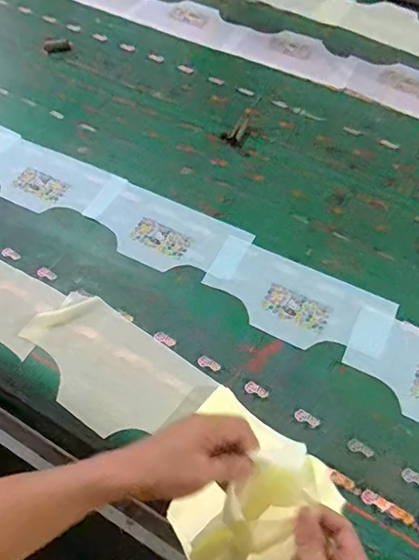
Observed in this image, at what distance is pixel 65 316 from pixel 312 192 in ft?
1.56

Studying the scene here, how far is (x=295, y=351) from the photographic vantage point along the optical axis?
677mm

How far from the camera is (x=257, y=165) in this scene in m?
0.87

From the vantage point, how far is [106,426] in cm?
63.5

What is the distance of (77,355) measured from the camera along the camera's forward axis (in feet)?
2.21

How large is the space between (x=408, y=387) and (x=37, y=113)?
84.8cm

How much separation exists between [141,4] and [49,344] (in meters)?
0.86

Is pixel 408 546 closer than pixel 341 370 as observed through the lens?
Yes

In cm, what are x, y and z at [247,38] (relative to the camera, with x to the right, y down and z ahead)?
(8.3, -54.0, 107.2)

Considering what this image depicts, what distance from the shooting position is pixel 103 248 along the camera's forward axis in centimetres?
77.2

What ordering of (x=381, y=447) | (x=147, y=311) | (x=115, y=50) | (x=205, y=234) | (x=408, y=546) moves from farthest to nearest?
(x=115, y=50), (x=205, y=234), (x=147, y=311), (x=381, y=447), (x=408, y=546)

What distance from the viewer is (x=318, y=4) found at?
1121mm

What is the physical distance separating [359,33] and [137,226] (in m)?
0.71

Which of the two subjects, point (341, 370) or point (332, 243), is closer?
point (341, 370)

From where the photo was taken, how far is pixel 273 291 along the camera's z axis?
2.381 ft

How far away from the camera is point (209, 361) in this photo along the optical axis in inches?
26.37

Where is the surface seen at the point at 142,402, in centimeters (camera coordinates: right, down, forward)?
(-9.5, 17.4, 64.8)

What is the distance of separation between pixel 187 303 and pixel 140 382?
0.473ft

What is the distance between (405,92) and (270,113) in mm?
274

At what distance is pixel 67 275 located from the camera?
2.451ft

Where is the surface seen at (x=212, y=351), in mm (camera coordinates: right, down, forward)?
(4, 105, 679)

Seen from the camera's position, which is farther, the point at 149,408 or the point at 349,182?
the point at 349,182

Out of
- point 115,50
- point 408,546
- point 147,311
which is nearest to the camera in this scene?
point 408,546
